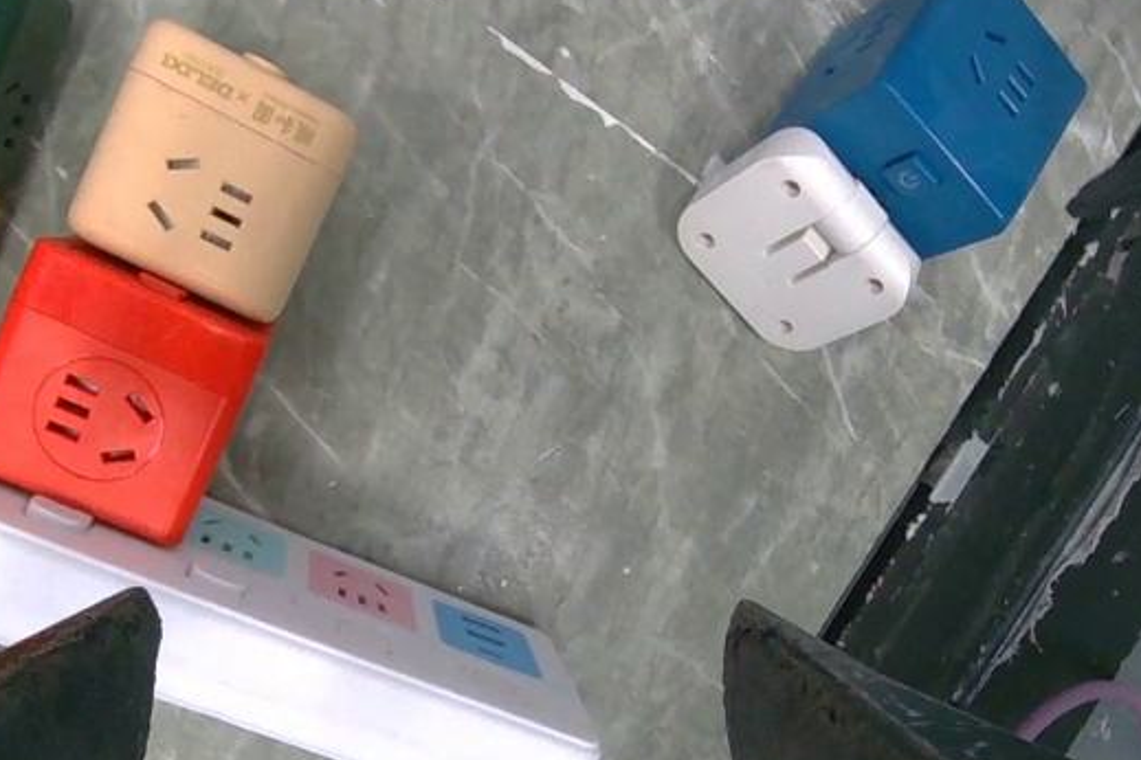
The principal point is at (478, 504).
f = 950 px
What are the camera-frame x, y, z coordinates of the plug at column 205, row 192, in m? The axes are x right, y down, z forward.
(-0.068, -0.077, 0.234)
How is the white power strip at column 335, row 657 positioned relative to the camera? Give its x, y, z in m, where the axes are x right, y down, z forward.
(-0.036, 0.039, 0.241)
